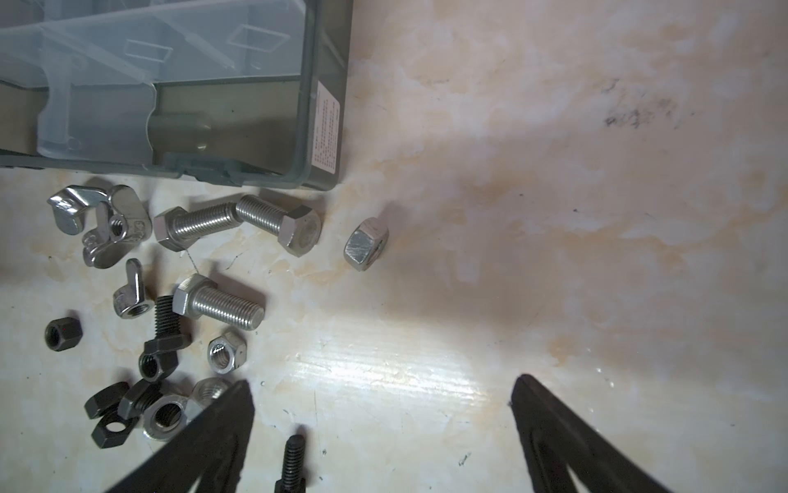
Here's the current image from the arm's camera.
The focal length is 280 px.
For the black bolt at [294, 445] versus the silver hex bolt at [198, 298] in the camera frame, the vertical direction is down.
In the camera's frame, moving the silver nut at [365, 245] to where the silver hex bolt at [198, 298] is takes 106 millimeters to the left, 32 millimeters down and 30 millimeters forward.
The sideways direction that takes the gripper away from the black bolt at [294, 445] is right.
